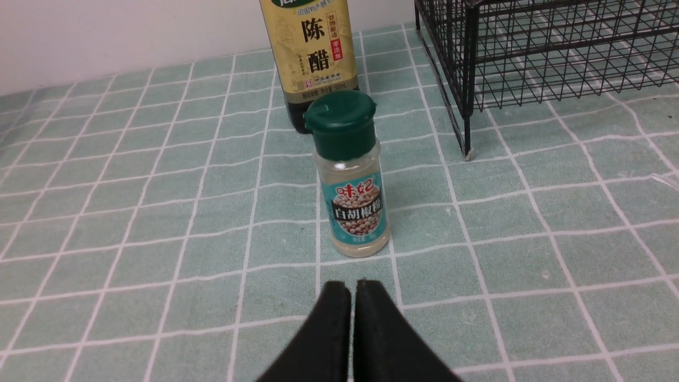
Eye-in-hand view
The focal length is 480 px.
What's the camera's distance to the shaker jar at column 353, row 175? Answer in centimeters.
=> 26.6 cm
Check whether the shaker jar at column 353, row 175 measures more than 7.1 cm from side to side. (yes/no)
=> no
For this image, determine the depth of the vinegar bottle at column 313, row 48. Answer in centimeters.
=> 36.9 cm
